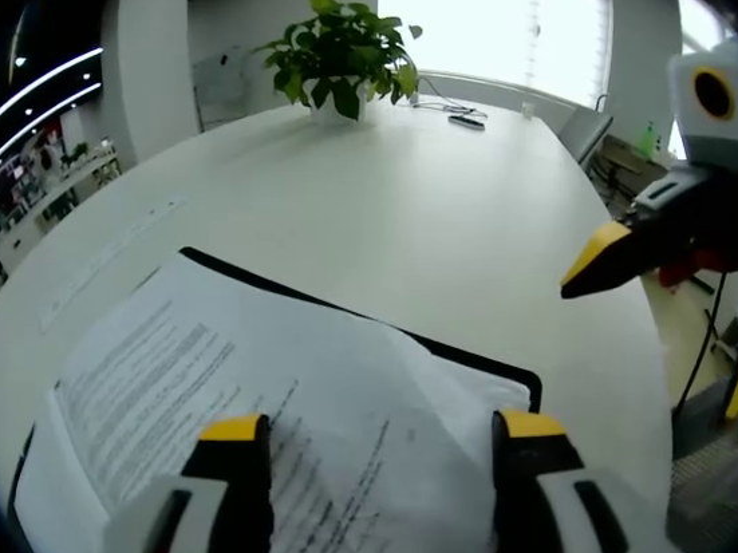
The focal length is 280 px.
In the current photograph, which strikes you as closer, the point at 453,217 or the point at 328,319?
the point at 328,319

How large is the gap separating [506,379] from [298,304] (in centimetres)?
13.1

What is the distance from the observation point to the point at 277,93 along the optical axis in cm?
217.3

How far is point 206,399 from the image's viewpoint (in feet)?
0.399

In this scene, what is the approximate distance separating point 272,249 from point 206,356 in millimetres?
115

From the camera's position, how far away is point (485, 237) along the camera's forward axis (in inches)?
9.62

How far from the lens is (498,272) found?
0.207 metres

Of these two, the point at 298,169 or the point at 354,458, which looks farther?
the point at 298,169

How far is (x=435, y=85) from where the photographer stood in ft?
5.657

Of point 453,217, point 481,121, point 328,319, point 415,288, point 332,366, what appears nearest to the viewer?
point 332,366

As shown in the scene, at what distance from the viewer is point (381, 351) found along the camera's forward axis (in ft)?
0.470

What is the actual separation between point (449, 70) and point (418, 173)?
6.522ft

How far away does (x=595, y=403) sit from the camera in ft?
0.386

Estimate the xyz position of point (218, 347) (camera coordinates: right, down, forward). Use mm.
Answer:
(-90, 41, 148)

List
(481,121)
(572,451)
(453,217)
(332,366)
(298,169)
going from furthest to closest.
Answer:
(481,121)
(298,169)
(453,217)
(332,366)
(572,451)

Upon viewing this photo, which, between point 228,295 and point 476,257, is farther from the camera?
point 476,257

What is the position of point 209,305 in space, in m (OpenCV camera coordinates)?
(-0.111, 0.019, 0.174)

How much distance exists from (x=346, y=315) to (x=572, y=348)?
153 mm

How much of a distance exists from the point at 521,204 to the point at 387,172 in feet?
0.588

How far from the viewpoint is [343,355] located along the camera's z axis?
0.143m

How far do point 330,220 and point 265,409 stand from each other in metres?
0.187

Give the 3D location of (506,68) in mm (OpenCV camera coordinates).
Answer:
(972, -1527, 1453)

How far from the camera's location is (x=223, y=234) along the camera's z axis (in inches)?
10.07
